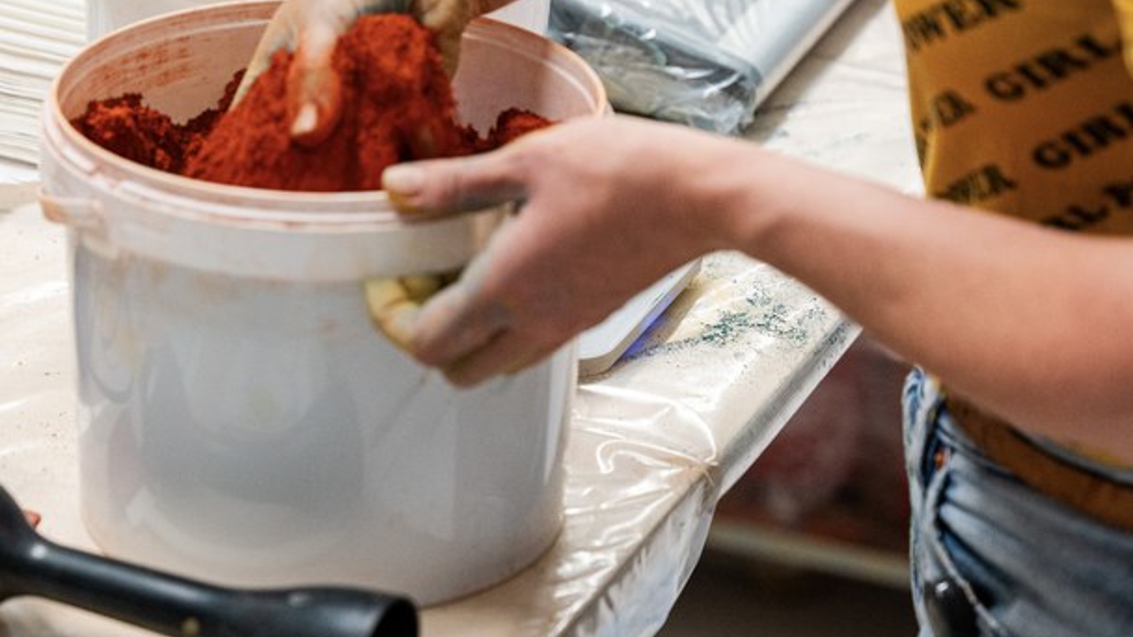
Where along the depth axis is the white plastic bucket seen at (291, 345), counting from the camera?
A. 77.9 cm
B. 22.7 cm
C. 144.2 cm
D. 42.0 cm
C
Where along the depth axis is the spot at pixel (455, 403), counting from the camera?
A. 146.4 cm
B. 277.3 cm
A
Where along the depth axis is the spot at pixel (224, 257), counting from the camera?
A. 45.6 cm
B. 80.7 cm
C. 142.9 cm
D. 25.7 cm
C
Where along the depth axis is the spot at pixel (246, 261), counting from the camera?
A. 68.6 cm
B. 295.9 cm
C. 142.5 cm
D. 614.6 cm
C
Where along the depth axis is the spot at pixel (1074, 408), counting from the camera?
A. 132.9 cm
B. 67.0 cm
A
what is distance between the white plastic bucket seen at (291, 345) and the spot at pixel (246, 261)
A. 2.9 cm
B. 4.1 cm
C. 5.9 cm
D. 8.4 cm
B
